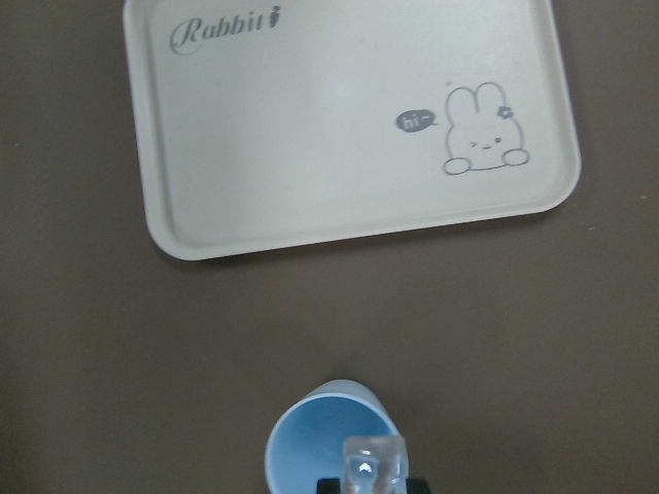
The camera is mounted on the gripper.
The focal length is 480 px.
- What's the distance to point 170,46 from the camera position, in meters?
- 0.362 m
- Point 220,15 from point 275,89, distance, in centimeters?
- 7.2 cm
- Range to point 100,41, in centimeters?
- 36.8 cm
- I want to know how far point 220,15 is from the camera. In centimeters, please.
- 36.0 cm
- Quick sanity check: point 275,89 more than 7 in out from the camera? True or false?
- True
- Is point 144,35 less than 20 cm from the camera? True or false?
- False
